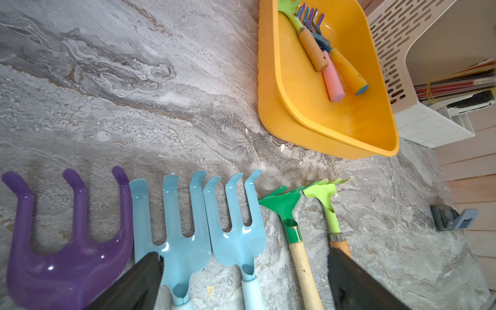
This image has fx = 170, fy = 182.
Input: How far does the pink handle at (333,83) sit from the gripper fingertips? (in inches) Answer in a sentence.
Output: The pink handle at (333,83) is 13.5 in away.
